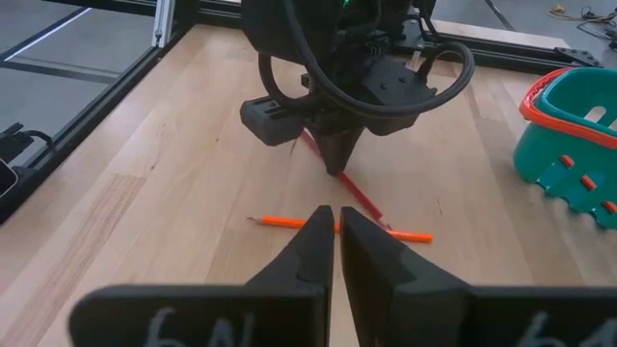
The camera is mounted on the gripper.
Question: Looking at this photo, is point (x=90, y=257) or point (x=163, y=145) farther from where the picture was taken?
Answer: point (x=163, y=145)

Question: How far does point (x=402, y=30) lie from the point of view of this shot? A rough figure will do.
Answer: 56 cm

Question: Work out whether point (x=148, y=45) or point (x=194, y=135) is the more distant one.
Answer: point (x=148, y=45)

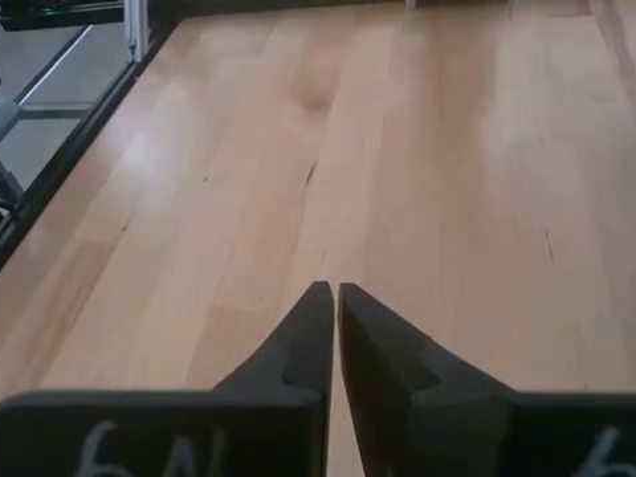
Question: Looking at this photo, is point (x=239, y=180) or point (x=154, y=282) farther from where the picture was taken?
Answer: point (x=239, y=180)

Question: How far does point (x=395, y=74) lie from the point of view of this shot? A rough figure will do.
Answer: 41 cm

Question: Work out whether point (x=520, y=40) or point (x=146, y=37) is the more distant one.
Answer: point (x=146, y=37)

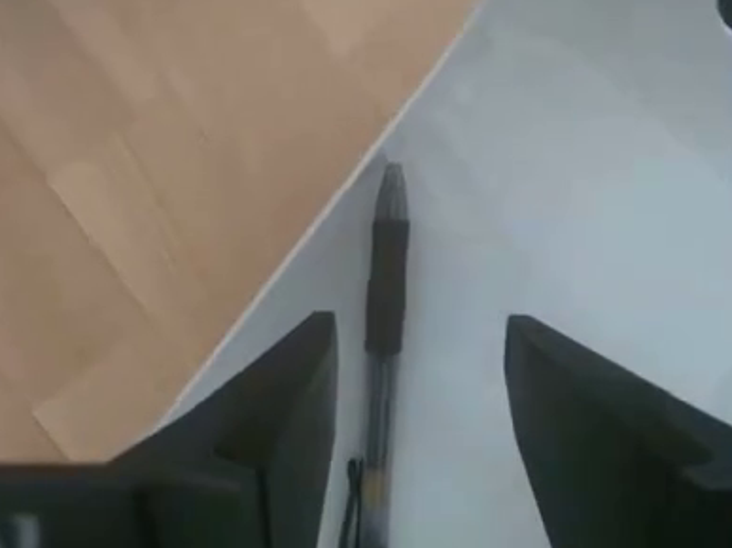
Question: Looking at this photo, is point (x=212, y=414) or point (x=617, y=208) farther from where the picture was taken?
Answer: point (x=617, y=208)

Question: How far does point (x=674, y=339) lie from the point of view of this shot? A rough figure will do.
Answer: 19 cm

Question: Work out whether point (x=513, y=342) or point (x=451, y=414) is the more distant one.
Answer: point (x=451, y=414)

